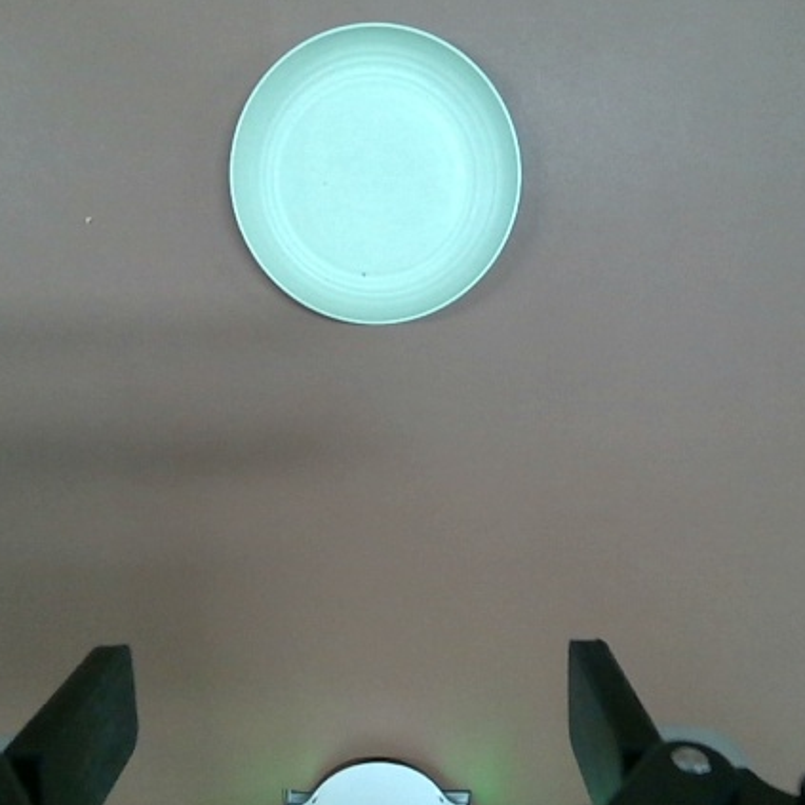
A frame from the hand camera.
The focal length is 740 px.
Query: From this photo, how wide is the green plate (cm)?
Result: 23.0 centimeters
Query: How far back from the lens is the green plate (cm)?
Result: 59.0 centimeters
